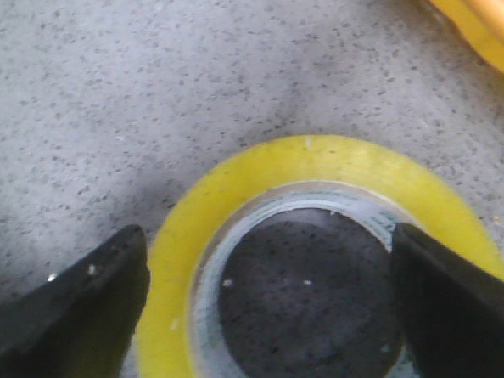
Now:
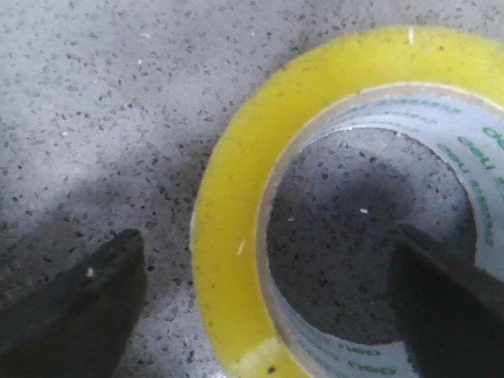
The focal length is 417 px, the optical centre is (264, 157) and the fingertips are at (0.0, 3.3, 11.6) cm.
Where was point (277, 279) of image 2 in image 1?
[233, 348]
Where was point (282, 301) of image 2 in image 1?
[231, 369]
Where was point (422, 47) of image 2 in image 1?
[317, 151]
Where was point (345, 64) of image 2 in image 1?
[258, 167]
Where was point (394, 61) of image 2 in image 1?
[295, 164]
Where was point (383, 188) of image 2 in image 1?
[323, 261]
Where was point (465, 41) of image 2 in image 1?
[351, 145]
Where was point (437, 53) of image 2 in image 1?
[329, 156]
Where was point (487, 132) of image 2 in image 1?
[383, 216]
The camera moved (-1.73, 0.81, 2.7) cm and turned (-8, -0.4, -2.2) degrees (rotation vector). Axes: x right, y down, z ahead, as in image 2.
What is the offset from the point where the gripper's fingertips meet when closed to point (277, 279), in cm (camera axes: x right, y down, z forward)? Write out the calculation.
Same point in image 1: (233, 348)
Lens distortion: small
With the camera's turn undone = (233, 348) rotated by (8, 0.4, 2.2) degrees = (232, 280)
Shift in x = 232 − 277 = -45 px
Pixels from centre = 232 − 264 = -32 px
Depth = (focal length × move right − pixels from centre × move ahead) ÷ shift = (417 × (-1.73) − (-32) × 2.7) ÷ (-45) = (-721.41 − (-86.4)) ÷ (-45) = -635.01 ÷ (-45) = 14.1 cm
Right of the camera = (x − centre x) × depth ÷ focal length = (277 − 264) × 14.1 ÷ 417 = 0.4 cm
Down from the camera = (y − centre y) × depth ÷ focal length = (279 − 157) × 14.1 ÷ 417 = 4.1 cm
From the fingertips = (right, down, depth) − fingertips = (0.4, 4.1, 14.1) − (0.0, 3.3, 11.6) = (0.4, 0.8, 2.5) cm
Between the fingers? no
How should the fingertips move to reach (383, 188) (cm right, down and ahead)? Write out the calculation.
Same point in image 1: (323, 261)
Lens distortion: small
With the camera's turn undone = (323, 261) rotated by (8, 0.4, 2.2) degrees = (322, 203)
Shift in x = 322 − 383 = -61 px
Pixels from centre = 322 − 264 = 58 px
Depth = (focal length × move right − pixels from centre × move ahead) ÷ shift = (417 × (-1.73) − 58 × 2.7) ÷ (-61) = (-721.41 − 156.6) ÷ (-61) = -878.01 ÷ (-61) = 14.4 cm
Right of the camera = (x − centre x) × depth ÷ focal length = (383 − 264) × 14.4 ÷ 417 = 4.1 cm
Down from the camera = (y − centre y) × depth ÷ focal length = (188 − 157) × 14.4 ÷ 417 = 1.1 cm
From the fingertips = (right, down, depth) − fingertips = (4.1, 1.1, 14.4) − (0.0, 3.3, 11.6) = (4.1, -2.2, 2.8) cm
Between the fingers? no
